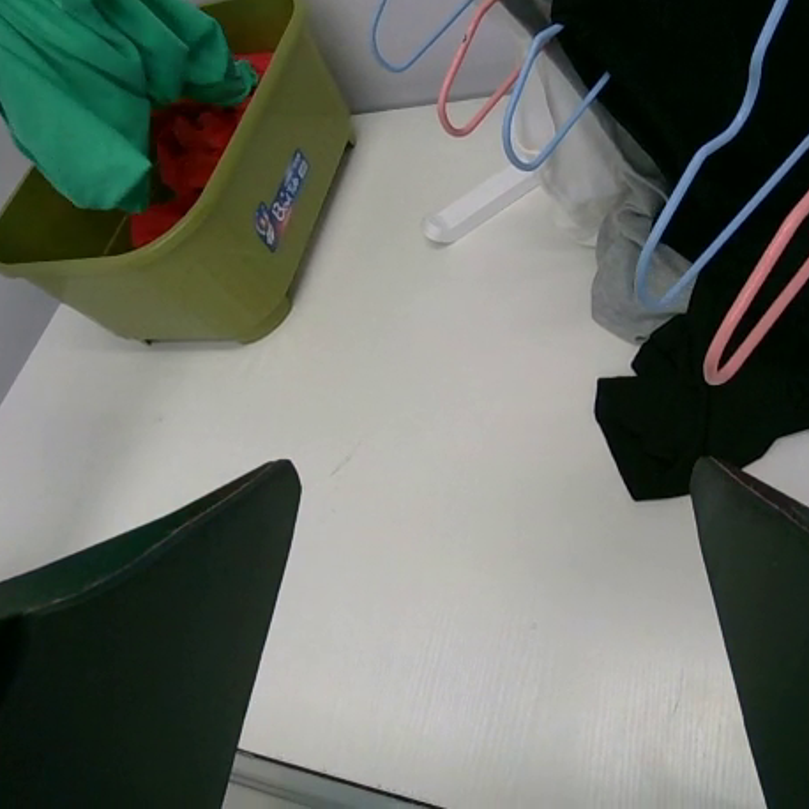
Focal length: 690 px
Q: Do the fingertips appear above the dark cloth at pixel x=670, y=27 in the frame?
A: No.
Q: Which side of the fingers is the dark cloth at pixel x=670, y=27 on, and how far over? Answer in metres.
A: For the dark cloth at pixel x=670, y=27: 0.089 m to the right.
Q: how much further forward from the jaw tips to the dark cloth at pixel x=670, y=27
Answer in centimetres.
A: 28.5 cm ahead.
